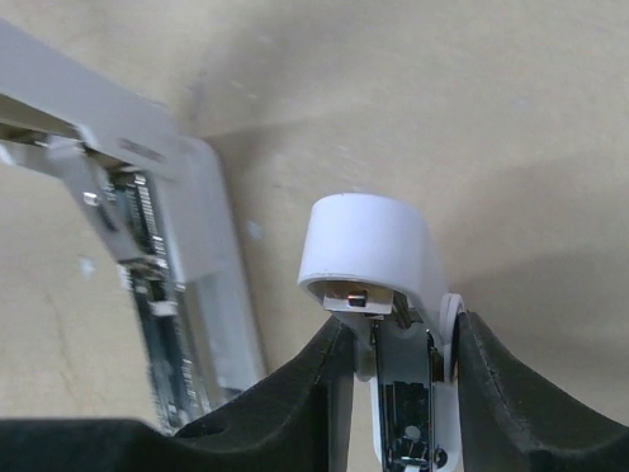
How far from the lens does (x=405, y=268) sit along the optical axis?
0.10 metres

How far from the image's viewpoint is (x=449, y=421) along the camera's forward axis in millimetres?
146

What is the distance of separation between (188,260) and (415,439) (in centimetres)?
8.3

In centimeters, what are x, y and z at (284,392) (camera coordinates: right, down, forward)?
(-0.5, 2.6, 9.1)

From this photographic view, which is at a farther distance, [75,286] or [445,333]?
[75,286]

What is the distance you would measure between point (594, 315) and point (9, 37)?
0.16 meters

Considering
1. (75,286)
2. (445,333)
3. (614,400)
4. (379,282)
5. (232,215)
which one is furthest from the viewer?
(75,286)

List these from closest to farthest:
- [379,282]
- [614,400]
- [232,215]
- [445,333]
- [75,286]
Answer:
[379,282], [445,333], [614,400], [232,215], [75,286]

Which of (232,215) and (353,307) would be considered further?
(232,215)

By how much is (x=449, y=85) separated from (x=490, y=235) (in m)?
0.04

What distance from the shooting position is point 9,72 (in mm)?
126

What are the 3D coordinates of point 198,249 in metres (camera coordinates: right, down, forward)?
(-0.034, 0.004, 0.174)

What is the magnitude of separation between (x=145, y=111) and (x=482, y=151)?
0.306 feet

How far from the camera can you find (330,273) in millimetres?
96

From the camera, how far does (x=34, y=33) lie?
20.9 cm

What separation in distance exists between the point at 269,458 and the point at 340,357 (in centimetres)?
5.9

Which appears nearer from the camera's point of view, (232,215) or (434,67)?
(434,67)

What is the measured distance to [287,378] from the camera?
0.321ft

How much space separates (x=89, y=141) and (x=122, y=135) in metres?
0.01

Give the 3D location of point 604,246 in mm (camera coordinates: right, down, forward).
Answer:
(81, 3, 144)

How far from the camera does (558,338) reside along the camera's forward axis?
15.3cm

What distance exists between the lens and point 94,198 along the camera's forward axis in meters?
0.16

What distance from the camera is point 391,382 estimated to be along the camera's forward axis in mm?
135
